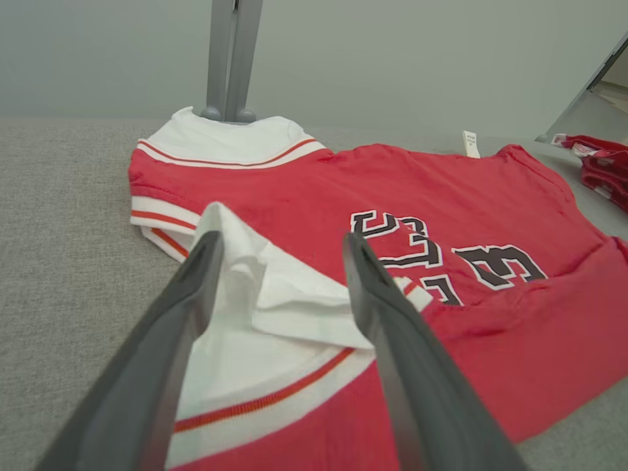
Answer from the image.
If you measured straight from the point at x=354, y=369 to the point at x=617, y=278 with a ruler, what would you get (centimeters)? about 26.5 cm
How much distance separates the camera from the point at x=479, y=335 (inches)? about 7.7 in
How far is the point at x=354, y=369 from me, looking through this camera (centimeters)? about 15.5 cm
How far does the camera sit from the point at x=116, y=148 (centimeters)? about 23.0 cm
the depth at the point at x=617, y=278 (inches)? about 11.2 in
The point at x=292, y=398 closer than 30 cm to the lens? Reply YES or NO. YES
